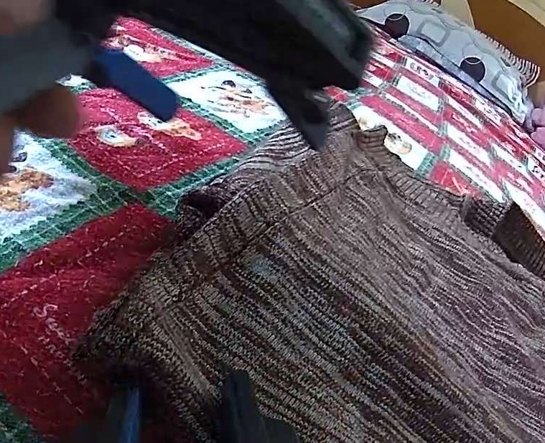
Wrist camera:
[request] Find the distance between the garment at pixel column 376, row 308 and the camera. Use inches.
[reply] 6.3 inches
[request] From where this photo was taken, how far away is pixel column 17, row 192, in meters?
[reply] 0.149 meters
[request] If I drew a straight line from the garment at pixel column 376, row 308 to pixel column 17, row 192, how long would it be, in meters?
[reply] 0.144 meters
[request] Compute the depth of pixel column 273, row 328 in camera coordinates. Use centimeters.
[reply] 14.0 centimeters
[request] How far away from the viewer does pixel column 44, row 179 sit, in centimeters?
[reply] 16.1 centimeters
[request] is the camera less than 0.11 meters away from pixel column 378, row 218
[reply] No
